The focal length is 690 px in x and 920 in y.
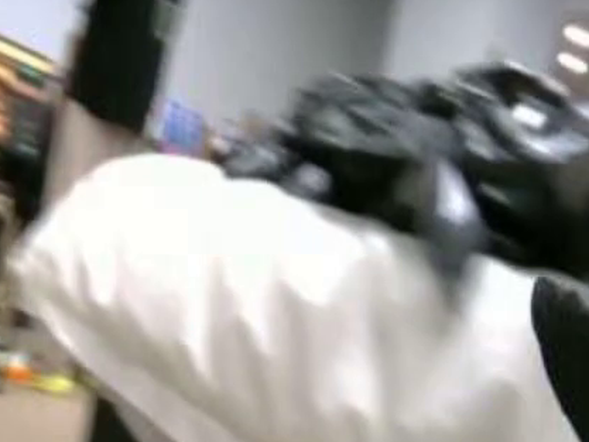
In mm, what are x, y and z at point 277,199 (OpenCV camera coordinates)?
(-17, -14, 647)

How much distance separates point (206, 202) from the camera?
68.4 cm

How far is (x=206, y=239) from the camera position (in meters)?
0.656

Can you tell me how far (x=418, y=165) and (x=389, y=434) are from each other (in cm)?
15.2

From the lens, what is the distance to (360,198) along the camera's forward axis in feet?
1.996

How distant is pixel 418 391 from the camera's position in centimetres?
49.3

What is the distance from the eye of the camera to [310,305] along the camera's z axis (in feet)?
1.857

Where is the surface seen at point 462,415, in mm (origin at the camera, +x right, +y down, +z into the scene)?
(110, 98, 471)

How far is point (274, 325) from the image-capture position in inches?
22.70

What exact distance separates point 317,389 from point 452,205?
0.476 feet

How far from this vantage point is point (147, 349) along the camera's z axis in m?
0.650

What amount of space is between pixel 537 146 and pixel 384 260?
0.397 feet

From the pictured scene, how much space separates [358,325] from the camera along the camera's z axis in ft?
1.761

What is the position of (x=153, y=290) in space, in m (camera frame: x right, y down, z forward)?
(-0.139, 0.051, 0.665)

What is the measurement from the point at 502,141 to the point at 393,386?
151 mm

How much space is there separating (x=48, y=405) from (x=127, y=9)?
754mm

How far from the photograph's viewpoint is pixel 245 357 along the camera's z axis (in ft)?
1.914

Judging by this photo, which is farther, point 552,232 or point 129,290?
point 129,290

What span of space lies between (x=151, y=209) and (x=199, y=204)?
67 millimetres
